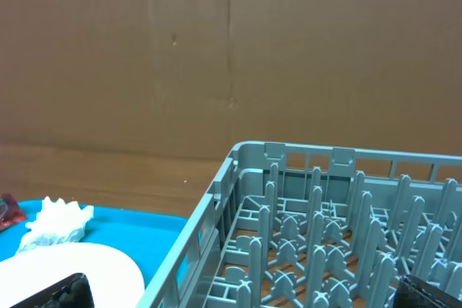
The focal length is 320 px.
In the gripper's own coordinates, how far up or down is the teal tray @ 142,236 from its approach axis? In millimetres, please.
Move the gripper 173 mm down.
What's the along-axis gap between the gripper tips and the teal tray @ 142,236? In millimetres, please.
Looks like 270 mm.
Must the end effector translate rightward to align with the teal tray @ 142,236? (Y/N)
N
